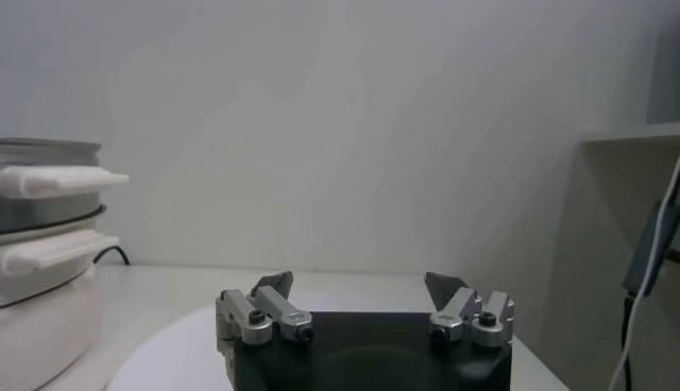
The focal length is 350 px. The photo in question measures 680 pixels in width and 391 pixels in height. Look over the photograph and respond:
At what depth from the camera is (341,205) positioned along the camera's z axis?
0.648 m

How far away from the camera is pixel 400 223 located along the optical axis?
2.144 feet

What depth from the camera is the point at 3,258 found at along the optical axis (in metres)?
0.255

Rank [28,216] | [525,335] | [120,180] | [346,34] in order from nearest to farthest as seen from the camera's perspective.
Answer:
1. [28,216]
2. [120,180]
3. [346,34]
4. [525,335]

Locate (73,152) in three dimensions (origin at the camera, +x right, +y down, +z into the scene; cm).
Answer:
(-24.8, -4.1, 31.6)

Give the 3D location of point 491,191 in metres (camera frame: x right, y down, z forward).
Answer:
(0.276, -0.010, 0.649)

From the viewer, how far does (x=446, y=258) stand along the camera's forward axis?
662 millimetres

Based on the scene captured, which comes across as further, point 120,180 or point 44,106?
point 44,106

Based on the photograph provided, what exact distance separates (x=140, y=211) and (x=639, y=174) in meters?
0.935

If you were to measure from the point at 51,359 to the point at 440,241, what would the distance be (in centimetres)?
56.9

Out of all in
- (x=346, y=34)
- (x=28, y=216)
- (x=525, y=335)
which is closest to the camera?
(x=28, y=216)

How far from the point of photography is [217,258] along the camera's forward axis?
25.87 inches

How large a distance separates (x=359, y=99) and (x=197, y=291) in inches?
16.69

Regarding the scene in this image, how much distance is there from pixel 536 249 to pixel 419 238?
0.227m

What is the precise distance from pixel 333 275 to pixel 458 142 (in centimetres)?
33.7

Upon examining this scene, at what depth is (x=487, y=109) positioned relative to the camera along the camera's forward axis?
631mm

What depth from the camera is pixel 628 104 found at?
2.079ft

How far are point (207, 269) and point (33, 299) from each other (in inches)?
14.16

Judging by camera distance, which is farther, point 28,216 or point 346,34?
point 346,34

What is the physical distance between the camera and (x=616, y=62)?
0.625 metres

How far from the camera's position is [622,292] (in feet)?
2.207

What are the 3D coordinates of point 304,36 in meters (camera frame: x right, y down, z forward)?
(-0.070, -0.283, 0.613)
